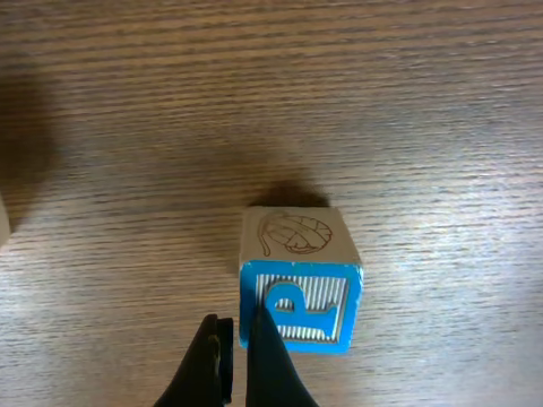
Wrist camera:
Query: Width across the block at (300, 270), please. Report lengths in inches. Leave out the unit.
Result: 1.2
Query: Distance of the block at (300, 270) from the lens, in inches? Leave out the unit.
Result: 3.7
